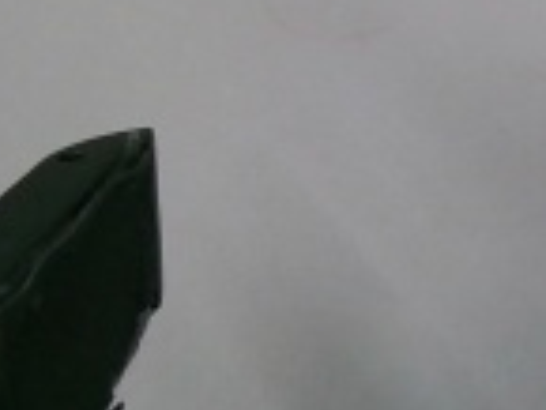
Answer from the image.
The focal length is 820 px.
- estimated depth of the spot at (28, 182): 8 cm
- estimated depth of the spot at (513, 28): 17 cm
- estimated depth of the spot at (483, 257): 14 cm
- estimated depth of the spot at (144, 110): 18 cm
